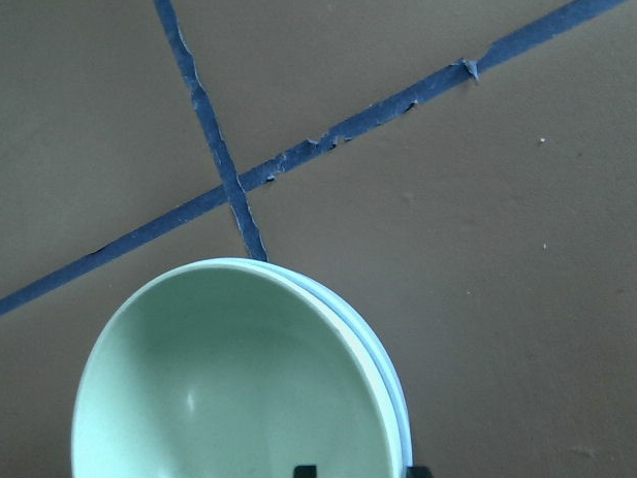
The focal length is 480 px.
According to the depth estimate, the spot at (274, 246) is 240 mm from the camera.
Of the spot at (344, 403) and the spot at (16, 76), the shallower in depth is the spot at (344, 403).
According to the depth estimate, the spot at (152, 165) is 265 mm from the camera.
